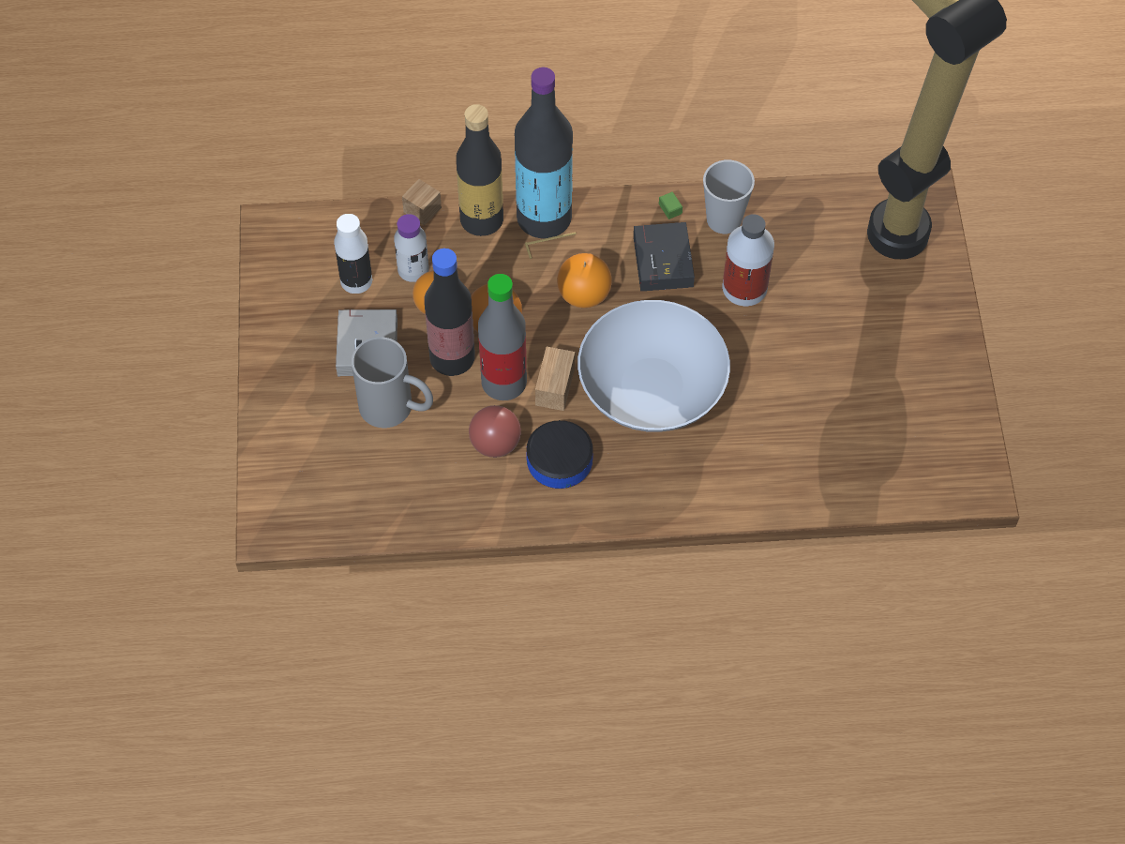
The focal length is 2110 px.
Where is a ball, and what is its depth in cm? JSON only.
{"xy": [494, 431], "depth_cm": 266.3}
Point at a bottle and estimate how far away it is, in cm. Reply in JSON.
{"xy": [502, 342], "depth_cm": 263.6}
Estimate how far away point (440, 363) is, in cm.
275.5
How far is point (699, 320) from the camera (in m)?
2.761
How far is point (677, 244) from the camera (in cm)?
284.9
